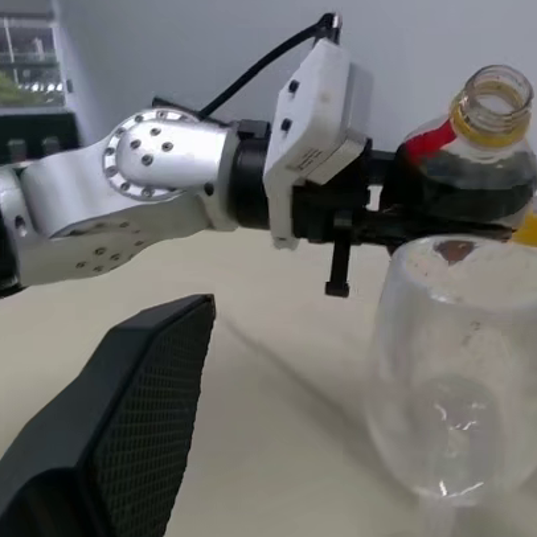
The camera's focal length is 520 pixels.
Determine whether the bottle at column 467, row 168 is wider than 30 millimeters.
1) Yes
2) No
1) Yes
